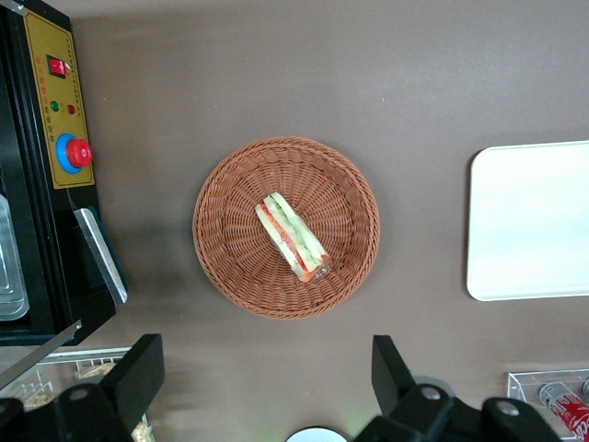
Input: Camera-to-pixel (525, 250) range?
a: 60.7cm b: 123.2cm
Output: a: 60.7cm
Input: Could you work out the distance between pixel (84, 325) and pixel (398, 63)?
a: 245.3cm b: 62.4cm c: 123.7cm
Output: b: 62.4cm
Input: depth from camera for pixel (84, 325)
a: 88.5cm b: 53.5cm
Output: b: 53.5cm
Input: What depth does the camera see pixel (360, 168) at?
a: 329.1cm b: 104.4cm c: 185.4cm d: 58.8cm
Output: d: 58.8cm
